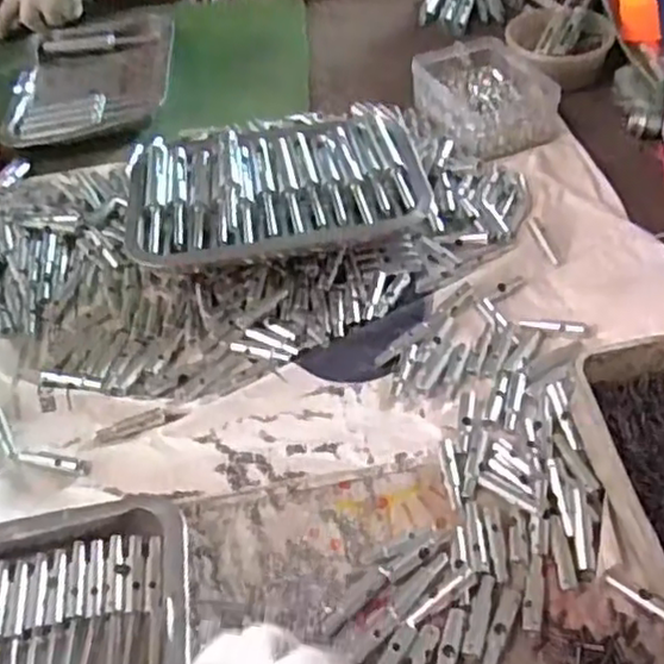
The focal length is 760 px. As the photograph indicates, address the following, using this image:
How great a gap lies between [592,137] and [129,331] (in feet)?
1.645

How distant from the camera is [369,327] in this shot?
0.614 m

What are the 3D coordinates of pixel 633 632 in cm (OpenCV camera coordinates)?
(17.7, 17.6, 43.1)

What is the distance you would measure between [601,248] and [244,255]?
0.999 feet

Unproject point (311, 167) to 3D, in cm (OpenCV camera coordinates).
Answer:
(-1.9, -15.1, 70.6)

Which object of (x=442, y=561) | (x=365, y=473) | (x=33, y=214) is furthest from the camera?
(x=33, y=214)

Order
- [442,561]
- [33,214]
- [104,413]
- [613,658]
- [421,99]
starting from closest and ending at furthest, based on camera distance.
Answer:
1. [613,658]
2. [442,561]
3. [104,413]
4. [33,214]
5. [421,99]

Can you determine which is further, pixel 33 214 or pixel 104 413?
pixel 33 214

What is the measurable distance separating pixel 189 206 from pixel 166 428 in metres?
0.212

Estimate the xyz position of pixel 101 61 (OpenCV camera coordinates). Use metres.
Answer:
(-0.292, -0.344, 0.995)

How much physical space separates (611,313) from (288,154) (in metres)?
0.329

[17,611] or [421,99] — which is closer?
[17,611]

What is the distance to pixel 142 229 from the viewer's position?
65.1 cm

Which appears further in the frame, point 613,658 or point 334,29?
point 334,29

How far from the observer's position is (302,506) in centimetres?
51.3

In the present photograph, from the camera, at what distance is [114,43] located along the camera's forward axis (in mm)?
1021

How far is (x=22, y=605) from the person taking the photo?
475mm

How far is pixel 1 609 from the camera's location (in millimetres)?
474

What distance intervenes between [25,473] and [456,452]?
307 mm

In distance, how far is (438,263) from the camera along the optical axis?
0.654m

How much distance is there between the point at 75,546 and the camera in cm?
49.6

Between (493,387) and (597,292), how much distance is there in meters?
0.129

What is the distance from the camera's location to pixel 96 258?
0.704 meters
